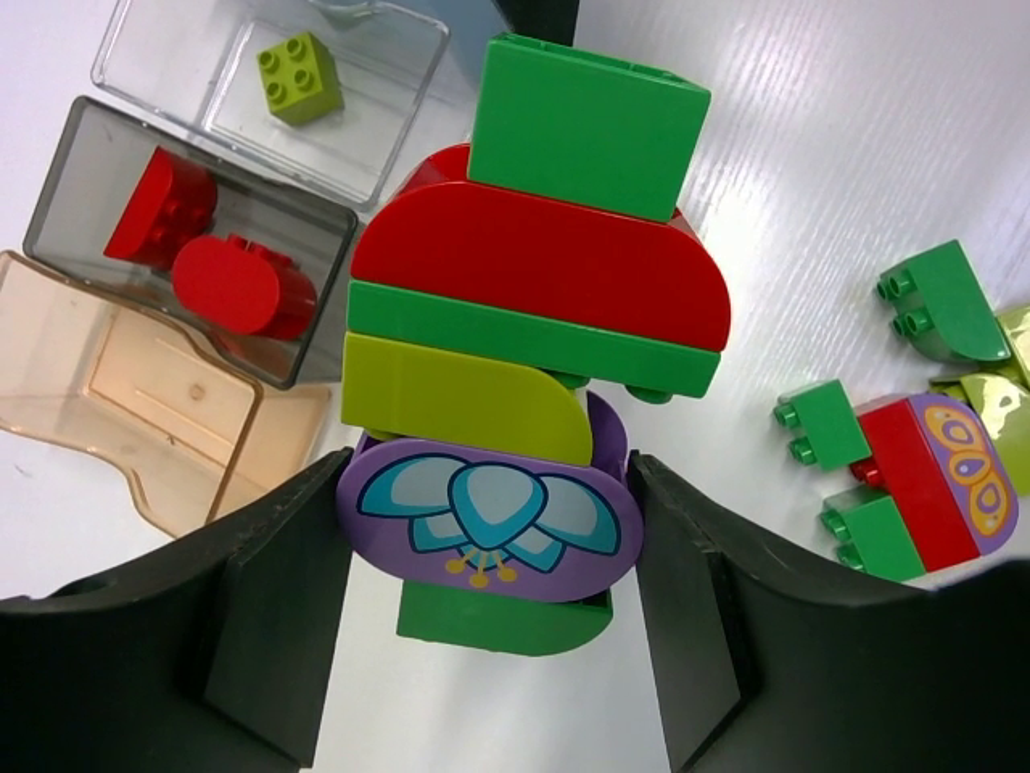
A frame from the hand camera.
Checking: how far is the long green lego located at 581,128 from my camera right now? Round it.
Approximately 0.10 meters.
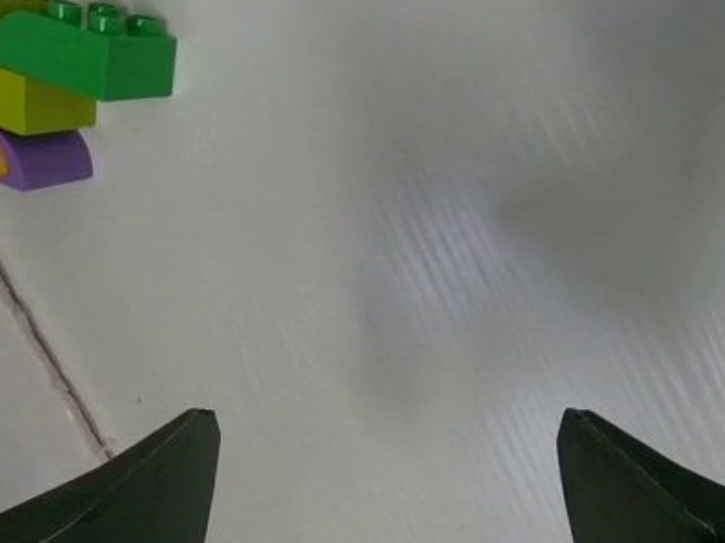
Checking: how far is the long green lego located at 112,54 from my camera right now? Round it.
Approximately 0.21 meters.
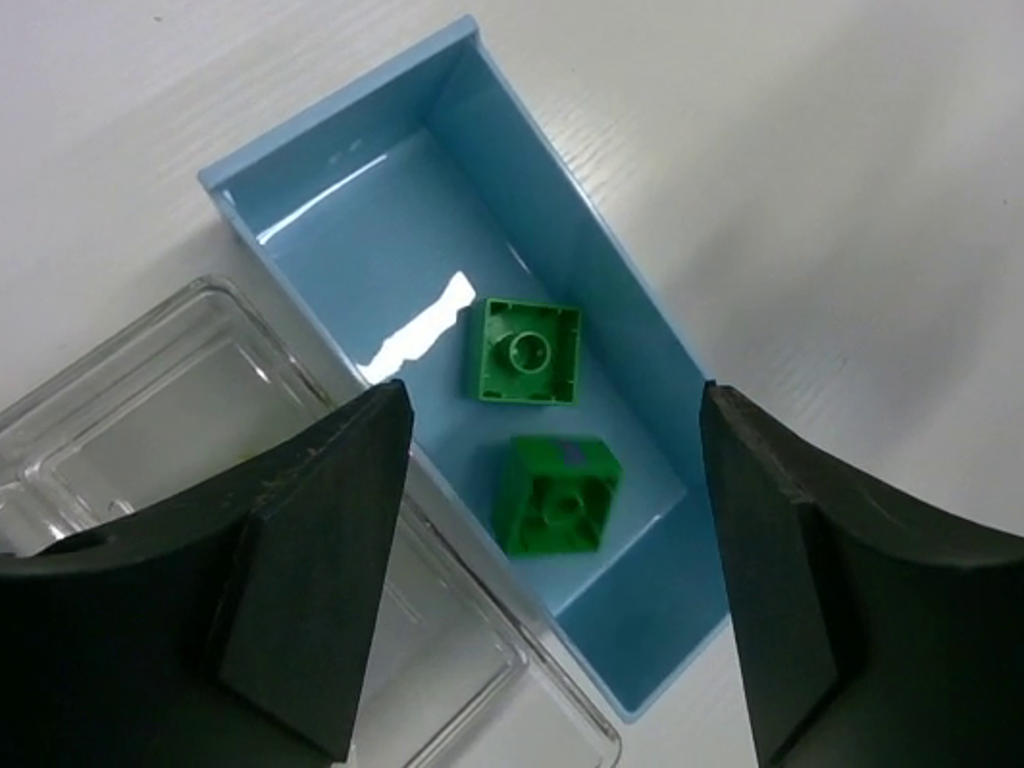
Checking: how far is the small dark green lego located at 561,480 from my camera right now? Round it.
Approximately 0.23 meters.
